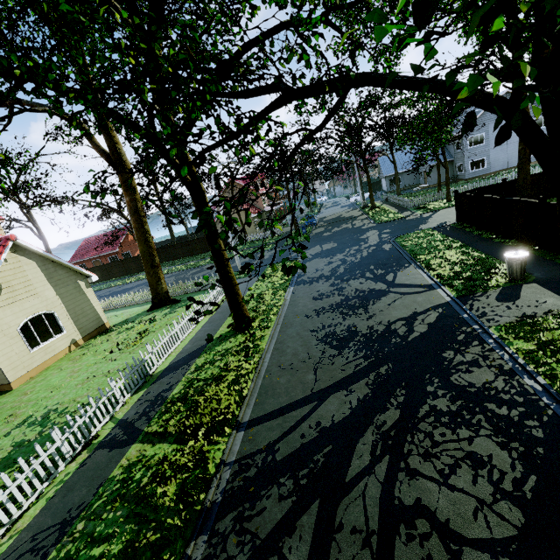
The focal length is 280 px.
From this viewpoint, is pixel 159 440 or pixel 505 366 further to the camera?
pixel 159 440

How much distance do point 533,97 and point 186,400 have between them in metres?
9.59

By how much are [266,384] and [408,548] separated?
512 cm

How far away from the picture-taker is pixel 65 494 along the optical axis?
652 cm

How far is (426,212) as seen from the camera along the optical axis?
27.1 m

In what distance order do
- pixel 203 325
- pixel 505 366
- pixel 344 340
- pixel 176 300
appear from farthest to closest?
pixel 176 300 > pixel 203 325 > pixel 344 340 > pixel 505 366

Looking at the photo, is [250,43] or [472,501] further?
[250,43]

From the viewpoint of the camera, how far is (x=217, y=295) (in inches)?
686

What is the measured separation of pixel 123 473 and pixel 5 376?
10.4 meters

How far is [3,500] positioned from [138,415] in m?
3.10

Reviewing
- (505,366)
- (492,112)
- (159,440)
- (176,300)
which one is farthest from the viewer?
(176,300)

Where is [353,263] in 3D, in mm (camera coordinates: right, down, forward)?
(4687, -1026, 17750)

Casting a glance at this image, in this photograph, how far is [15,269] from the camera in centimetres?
1373

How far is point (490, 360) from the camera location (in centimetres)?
713

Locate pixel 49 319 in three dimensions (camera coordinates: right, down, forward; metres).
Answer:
(-12.20, 2.11, 14.82)

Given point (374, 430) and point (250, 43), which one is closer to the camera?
point (374, 430)

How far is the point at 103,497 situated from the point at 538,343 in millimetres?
11008

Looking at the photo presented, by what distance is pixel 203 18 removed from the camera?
6.29 meters

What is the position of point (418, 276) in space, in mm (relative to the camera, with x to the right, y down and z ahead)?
(6594, -187, 13312)

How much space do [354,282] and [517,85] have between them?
468 inches

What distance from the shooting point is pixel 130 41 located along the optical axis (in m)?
5.66

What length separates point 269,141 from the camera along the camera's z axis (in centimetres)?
687

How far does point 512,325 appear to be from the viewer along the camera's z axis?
805cm
